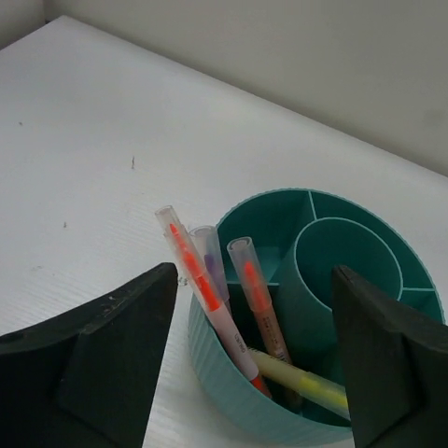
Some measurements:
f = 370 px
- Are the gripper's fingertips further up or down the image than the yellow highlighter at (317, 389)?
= Up.
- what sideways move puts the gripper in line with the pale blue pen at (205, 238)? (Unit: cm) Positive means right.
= -2.2
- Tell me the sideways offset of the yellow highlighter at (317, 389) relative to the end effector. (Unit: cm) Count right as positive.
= 3.1
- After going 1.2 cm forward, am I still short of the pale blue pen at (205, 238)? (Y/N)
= Y.
